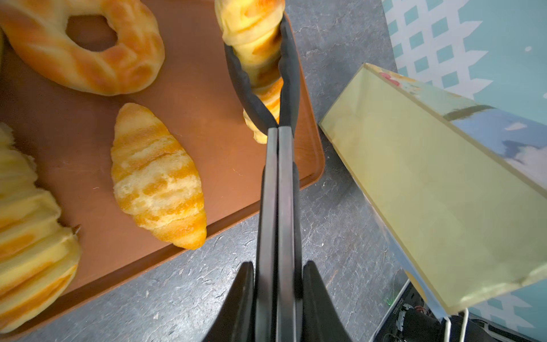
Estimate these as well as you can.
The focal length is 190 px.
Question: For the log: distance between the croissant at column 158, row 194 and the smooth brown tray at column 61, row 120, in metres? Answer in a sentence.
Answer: From the croissant at column 158, row 194 to the smooth brown tray at column 61, row 120 it is 0.104 metres.

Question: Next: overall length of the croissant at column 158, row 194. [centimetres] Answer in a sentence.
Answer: The longest side of the croissant at column 158, row 194 is approximately 11.7 centimetres.

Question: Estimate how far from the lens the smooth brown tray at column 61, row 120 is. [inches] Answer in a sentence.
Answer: Looking through the camera, the smooth brown tray at column 61, row 120 is about 6.5 inches away.

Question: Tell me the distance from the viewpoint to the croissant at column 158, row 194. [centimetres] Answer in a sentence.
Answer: From where the picture was taken, the croissant at column 158, row 194 is about 16.2 centimetres away.

